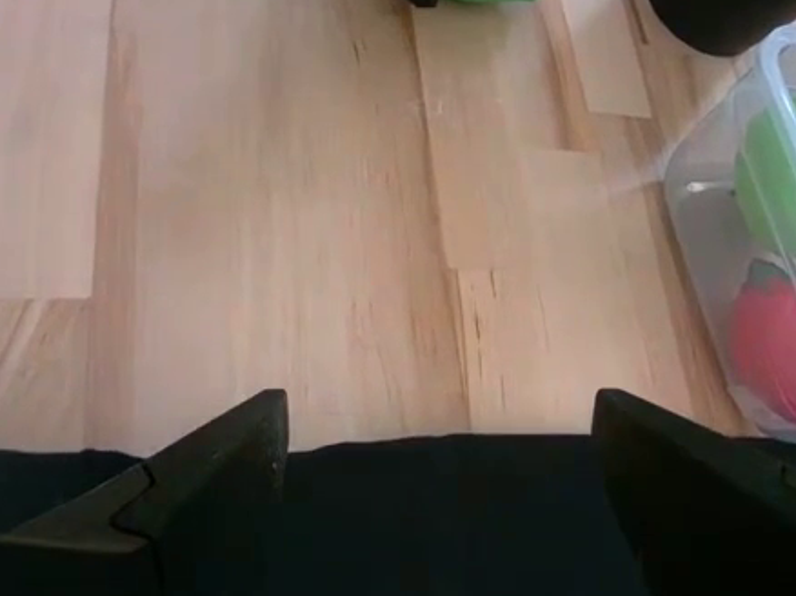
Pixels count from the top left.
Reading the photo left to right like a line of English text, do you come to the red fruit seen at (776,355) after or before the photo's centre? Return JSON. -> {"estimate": "after"}
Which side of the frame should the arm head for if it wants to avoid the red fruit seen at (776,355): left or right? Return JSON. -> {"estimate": "left"}
